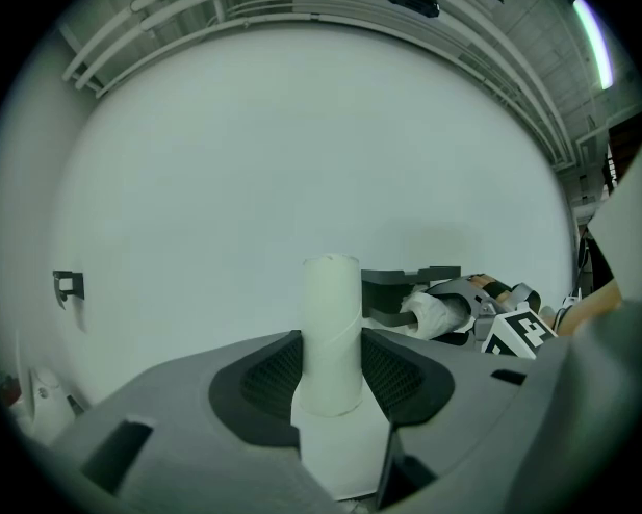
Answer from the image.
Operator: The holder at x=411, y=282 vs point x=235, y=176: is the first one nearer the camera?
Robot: Yes.
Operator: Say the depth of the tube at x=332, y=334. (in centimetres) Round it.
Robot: 10 cm.
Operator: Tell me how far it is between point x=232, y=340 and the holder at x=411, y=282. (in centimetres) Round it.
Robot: 33 cm.
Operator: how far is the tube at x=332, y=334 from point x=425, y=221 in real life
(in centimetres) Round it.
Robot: 34 cm.
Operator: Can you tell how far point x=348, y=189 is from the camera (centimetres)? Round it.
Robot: 30 cm.
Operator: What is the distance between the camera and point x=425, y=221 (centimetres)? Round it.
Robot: 31 cm.
